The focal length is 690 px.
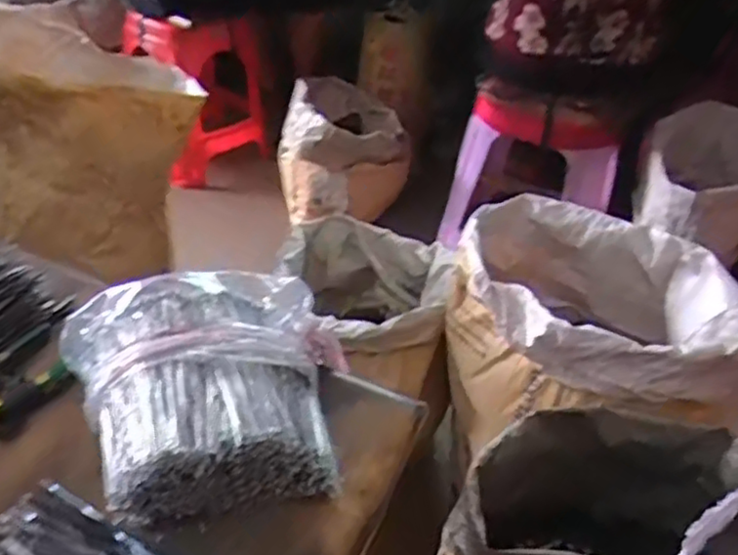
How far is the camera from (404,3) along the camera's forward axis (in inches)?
83.43

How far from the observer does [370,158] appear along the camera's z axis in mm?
1836

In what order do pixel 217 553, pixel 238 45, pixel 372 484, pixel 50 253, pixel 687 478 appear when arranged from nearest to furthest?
pixel 217 553, pixel 372 484, pixel 687 478, pixel 50 253, pixel 238 45

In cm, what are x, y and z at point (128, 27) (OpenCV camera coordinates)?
(-69.1, -71.6, 197.2)

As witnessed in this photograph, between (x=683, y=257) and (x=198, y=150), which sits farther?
(x=198, y=150)

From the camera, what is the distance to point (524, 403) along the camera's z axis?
0.868 m

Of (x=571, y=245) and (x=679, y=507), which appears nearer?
(x=679, y=507)

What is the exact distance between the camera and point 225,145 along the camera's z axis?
6.668 feet

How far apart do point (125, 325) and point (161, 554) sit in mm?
183

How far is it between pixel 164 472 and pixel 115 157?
74.1cm

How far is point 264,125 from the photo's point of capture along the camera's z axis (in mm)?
2179

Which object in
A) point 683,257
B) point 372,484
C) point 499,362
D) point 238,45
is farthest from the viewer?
point 238,45

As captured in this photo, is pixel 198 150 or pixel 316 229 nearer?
pixel 316 229

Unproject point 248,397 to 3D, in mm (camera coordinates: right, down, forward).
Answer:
(-91, 91, 520)

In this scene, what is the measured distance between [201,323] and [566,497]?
1.661 feet

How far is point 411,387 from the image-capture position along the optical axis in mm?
1029

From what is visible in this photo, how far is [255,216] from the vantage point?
208.8cm

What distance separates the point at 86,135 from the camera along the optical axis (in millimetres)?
1064

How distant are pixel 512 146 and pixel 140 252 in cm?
108.3

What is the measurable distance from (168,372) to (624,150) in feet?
4.763

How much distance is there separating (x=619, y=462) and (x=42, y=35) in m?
1.161

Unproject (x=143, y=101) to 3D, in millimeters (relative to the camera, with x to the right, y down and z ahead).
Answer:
(-350, -274, 1068)

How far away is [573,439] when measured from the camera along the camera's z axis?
0.762 m
